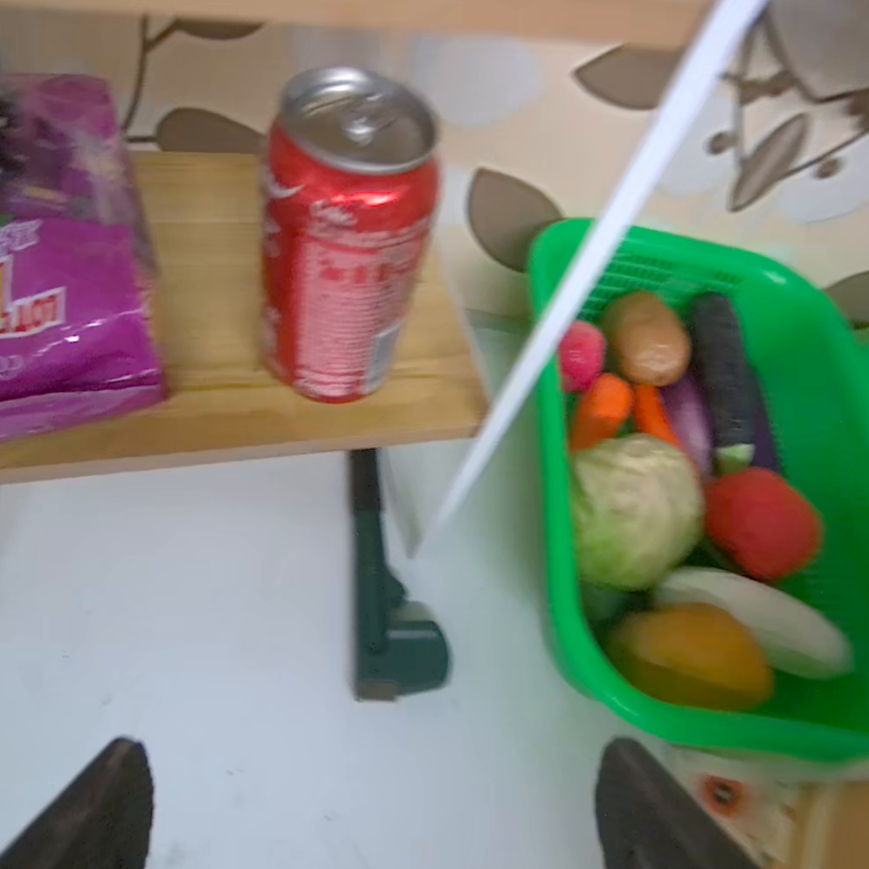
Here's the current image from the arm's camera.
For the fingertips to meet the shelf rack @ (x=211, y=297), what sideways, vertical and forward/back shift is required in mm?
left 81 millimetres, then up 15 millimetres, then forward 235 millimetres

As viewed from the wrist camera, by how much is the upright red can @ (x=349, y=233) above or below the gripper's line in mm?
up 58 millimetres

